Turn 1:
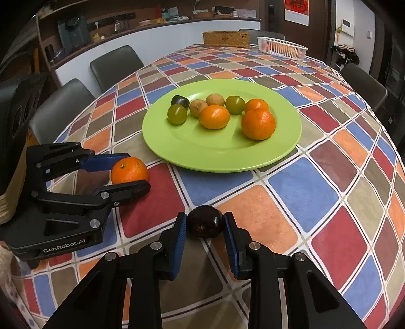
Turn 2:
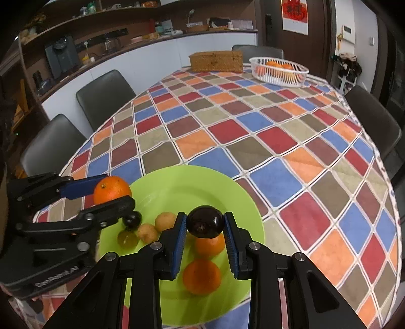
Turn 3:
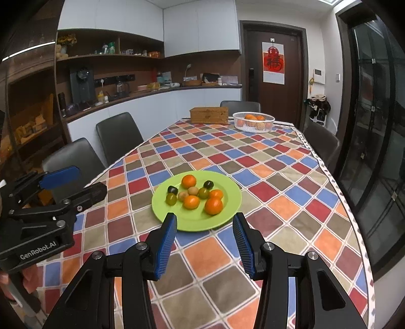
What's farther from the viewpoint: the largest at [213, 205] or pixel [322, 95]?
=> pixel [322, 95]
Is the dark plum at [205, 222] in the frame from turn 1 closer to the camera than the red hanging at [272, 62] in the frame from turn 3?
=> yes
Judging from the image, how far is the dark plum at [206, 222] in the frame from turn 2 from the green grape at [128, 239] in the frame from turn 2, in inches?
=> 4.9 inches
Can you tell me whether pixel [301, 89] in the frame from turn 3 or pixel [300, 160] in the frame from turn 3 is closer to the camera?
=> pixel [300, 160] in the frame from turn 3
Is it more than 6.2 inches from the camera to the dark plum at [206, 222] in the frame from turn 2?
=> no
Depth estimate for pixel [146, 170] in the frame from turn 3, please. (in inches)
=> 20.9 inches
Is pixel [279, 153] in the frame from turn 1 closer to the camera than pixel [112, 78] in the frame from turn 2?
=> yes
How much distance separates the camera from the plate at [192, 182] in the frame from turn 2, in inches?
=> 8.8 inches
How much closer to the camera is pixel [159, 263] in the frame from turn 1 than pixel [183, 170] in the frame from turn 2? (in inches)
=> 6.7 inches
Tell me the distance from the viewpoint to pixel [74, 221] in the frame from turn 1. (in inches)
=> 2.6 inches
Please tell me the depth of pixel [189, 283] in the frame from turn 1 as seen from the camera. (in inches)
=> 4.0 inches
